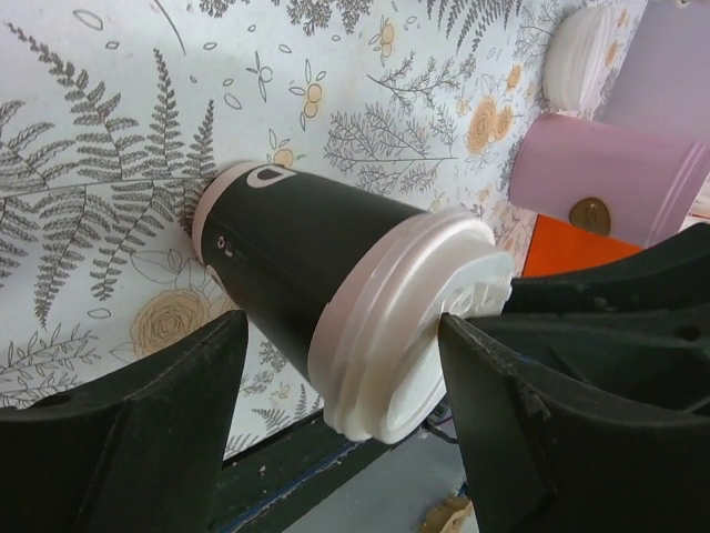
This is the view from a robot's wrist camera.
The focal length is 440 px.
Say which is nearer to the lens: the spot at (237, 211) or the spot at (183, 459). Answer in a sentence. Between the spot at (237, 211) and the spot at (183, 459), the one more in the foreground is the spot at (183, 459).
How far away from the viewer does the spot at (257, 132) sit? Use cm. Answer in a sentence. The z-distance from the camera to the spot at (257, 132) is 20.2 cm.
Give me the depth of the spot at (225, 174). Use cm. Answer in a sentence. From the viewpoint of this photo, the spot at (225, 174) is 19.2 cm away.
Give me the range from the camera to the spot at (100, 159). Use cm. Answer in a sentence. From the lens, the spot at (100, 159) is about 15.7 cm away.
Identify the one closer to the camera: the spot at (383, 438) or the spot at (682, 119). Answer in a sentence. Looking at the spot at (383, 438) and the spot at (682, 119), what sits nearer the lens is the spot at (383, 438).
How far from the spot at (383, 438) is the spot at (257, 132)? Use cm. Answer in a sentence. Measured point to point, the spot at (257, 132) and the spot at (383, 438) are 14.4 cm apart.
